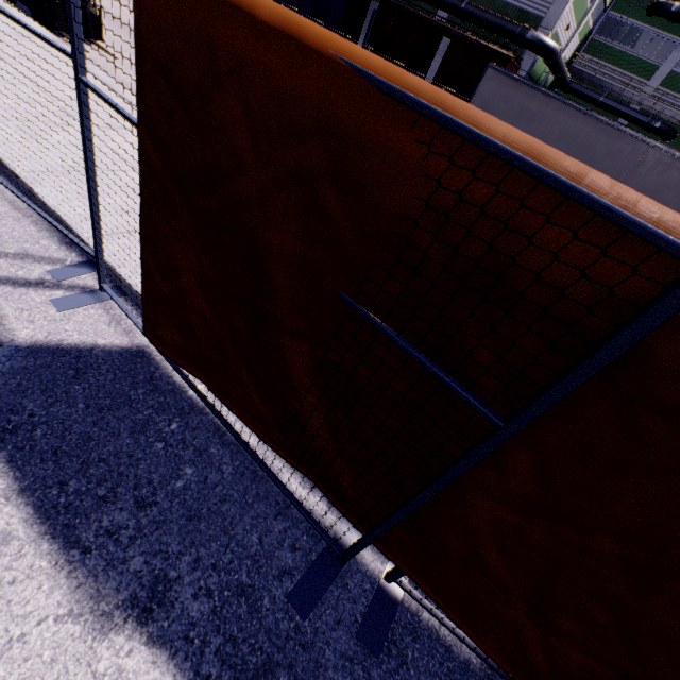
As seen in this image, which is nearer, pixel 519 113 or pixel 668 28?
pixel 519 113

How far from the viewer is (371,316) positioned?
4.29ft

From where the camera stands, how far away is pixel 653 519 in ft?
3.50

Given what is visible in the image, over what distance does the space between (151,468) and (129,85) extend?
8755 mm

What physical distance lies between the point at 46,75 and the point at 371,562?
26.6ft

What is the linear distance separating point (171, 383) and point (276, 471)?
1051 mm

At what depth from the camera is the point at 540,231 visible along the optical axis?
0.92 meters

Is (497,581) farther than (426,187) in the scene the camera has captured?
Yes

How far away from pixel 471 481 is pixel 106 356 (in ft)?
8.58

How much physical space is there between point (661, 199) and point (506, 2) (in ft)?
74.4

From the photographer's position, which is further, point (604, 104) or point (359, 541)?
point (604, 104)

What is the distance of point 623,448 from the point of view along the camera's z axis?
103 cm

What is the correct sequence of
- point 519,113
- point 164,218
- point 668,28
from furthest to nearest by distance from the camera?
point 668,28 > point 519,113 > point 164,218

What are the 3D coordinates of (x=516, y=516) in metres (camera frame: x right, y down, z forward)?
(0.70, 0.70, 1.34)

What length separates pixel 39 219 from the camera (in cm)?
332

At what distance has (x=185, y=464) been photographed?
7.30ft

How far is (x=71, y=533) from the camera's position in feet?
5.86

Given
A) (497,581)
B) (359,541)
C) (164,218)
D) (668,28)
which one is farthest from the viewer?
(668,28)

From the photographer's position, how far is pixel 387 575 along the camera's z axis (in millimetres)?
2141

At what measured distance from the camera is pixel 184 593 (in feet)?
5.84

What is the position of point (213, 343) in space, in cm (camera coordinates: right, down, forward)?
(-75, 2, 202)

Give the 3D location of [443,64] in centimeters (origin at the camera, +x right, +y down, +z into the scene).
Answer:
(751, -1999, 2466)

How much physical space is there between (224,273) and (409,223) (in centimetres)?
99
